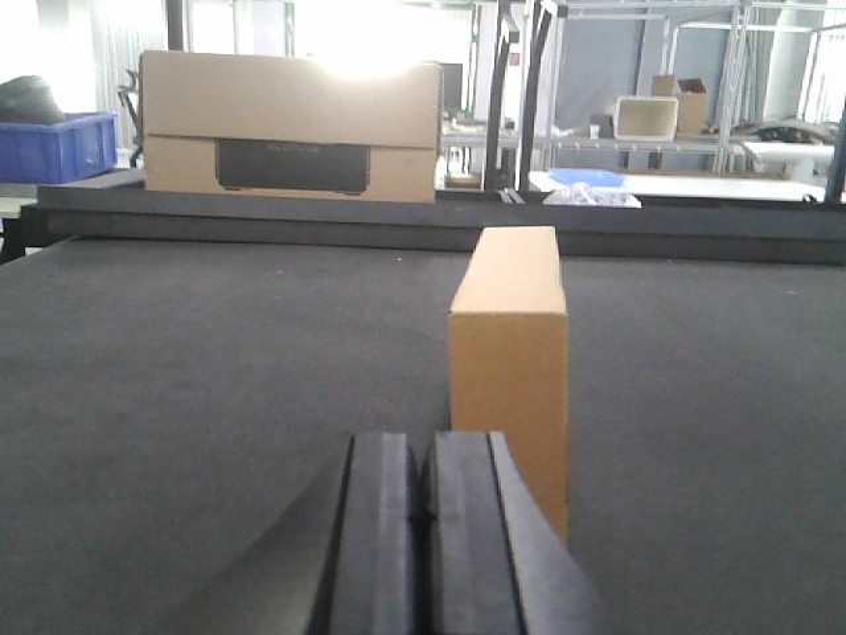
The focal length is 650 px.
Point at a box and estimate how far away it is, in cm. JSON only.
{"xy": [509, 307], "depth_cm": 30.2}
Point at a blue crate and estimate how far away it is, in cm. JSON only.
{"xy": [74, 148], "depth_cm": 175.9}
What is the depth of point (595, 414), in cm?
54.2
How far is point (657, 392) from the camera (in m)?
0.590
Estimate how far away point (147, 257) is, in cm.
99.9
